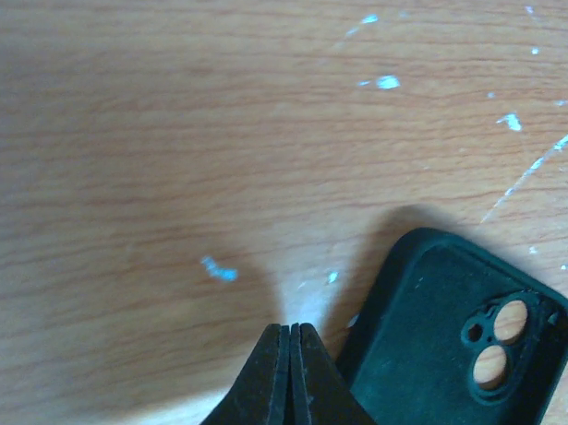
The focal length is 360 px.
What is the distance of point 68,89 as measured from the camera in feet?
0.281

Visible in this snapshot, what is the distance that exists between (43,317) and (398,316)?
3.91 inches

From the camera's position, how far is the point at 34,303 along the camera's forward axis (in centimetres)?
8.9

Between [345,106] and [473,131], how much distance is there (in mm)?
45

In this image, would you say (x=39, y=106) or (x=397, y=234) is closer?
(x=39, y=106)

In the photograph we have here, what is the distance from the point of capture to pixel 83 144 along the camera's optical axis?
8.8 centimetres

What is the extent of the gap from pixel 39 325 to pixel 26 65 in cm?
6.3

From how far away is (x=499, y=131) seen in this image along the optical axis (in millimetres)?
119

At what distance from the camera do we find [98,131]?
0.088 meters

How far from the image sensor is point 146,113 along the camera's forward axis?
0.298 ft

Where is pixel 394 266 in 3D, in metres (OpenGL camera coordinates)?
(0.034, -0.017, -0.111)

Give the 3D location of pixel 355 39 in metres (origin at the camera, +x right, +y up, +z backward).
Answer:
(0.020, 0.049, -0.103)

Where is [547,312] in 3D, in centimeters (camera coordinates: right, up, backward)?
(9.7, -3.7, -13.2)

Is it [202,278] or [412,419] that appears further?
[412,419]

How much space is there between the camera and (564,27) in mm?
121

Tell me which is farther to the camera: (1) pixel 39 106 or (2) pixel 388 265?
(2) pixel 388 265

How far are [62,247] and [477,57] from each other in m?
0.132

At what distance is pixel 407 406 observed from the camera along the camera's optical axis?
0.119m

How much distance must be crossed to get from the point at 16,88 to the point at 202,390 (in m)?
0.091

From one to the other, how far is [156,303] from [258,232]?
0.033m

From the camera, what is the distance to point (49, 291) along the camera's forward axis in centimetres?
8.9
